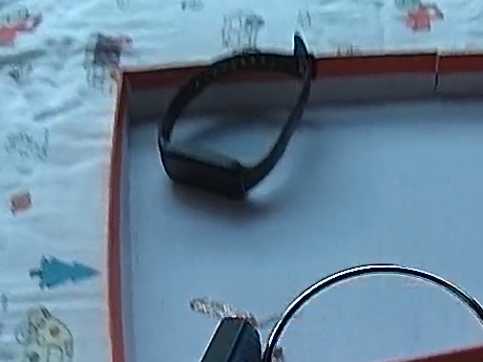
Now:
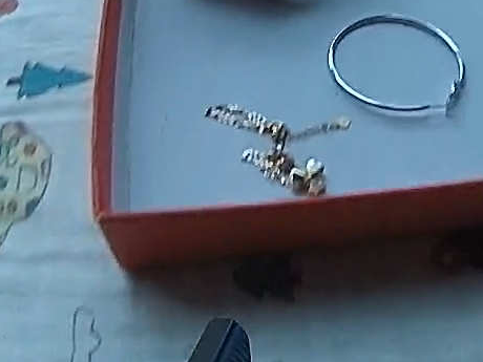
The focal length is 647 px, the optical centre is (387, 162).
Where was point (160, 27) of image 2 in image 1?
[149, 229]
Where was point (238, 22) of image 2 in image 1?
[212, 225]
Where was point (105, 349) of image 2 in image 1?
out of view
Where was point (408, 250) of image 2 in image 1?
out of view
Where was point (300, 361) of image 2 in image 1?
out of view
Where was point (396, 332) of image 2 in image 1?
out of view
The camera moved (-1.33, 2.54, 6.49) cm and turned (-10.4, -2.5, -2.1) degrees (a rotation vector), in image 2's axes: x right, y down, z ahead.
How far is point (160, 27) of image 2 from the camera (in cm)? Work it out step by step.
In image 1: (149, 229)
Lens distortion: too large to triangulate
Depth by eye ≈ 22.6 cm
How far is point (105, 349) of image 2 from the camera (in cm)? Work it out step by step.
In image 1: out of view, so can't triangulate
Depth by eye ≈ 15.8 cm
